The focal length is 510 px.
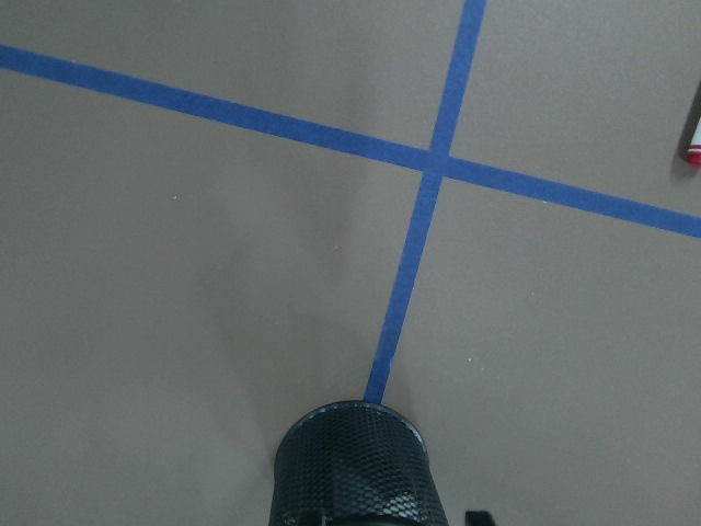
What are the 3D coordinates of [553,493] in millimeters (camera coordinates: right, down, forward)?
(113, 129, 280)

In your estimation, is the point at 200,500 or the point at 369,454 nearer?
the point at 369,454

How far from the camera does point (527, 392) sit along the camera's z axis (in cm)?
26.7

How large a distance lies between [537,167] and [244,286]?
0.504 ft

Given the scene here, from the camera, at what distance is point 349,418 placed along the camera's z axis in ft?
0.82

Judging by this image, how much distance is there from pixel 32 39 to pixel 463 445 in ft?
0.94

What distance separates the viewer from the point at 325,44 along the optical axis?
0.750 feet

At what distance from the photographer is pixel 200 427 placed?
0.856ft

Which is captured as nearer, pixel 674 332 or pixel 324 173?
pixel 324 173

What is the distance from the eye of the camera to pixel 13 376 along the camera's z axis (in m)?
0.25

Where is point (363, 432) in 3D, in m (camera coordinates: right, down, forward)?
(0.006, 0.081, 0.238)

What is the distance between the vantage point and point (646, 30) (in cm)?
23.5

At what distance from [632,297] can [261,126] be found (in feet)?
0.67

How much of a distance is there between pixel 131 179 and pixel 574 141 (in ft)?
0.69

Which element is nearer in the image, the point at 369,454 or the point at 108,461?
the point at 369,454

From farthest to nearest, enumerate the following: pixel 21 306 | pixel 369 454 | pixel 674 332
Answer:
pixel 674 332, pixel 21 306, pixel 369 454

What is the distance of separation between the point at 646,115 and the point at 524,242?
0.274ft

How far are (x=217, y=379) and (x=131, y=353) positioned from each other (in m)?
0.04

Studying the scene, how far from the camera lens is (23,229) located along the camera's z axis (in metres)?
0.24

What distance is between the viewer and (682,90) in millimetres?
241

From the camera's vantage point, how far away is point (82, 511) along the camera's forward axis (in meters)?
0.27

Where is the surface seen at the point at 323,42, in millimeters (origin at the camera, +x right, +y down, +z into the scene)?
(-12, -99, 228)

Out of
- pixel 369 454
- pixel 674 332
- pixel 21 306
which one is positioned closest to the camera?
pixel 369 454
